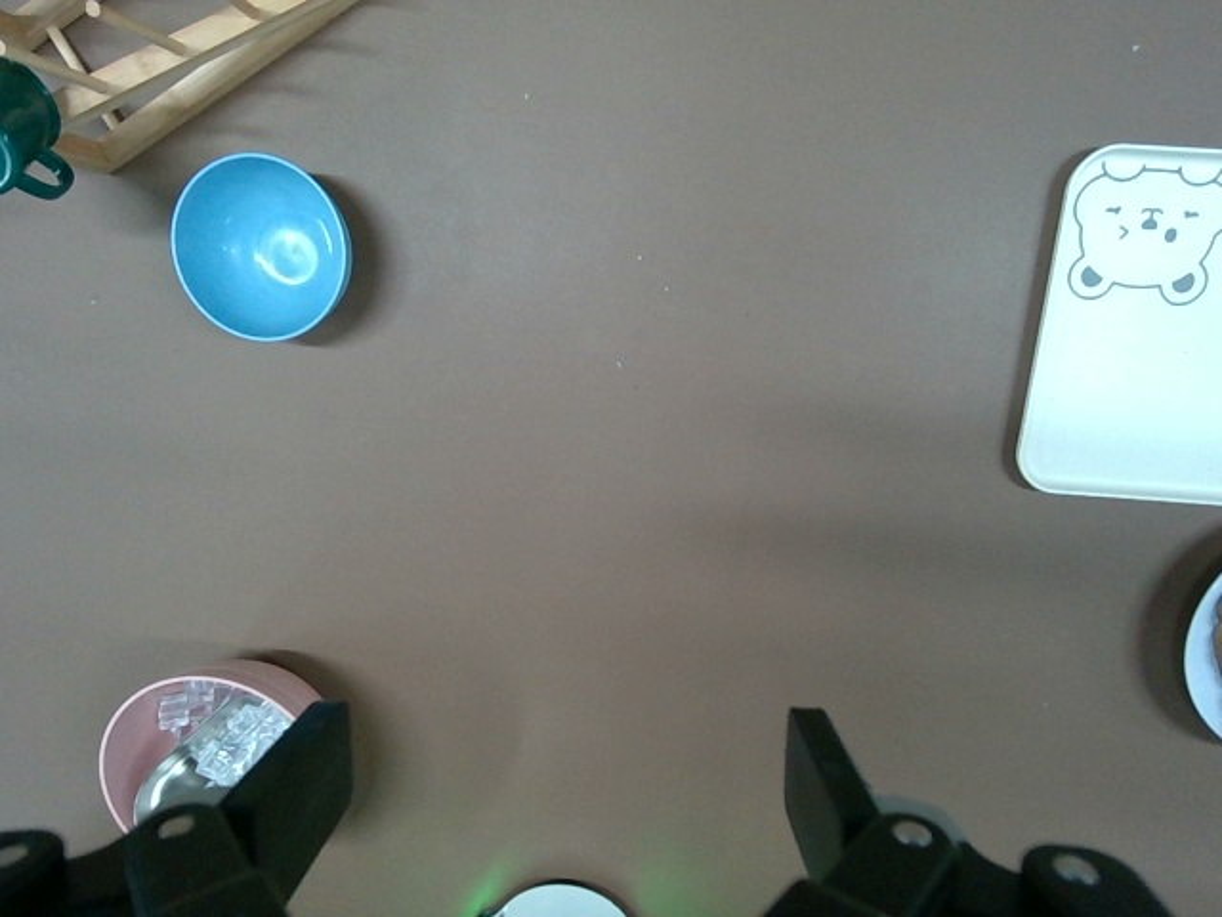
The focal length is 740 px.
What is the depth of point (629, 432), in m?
0.62
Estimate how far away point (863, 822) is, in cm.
11.3
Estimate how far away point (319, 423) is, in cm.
63.2
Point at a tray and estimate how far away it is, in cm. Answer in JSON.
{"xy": [1121, 415], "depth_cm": 59.2}
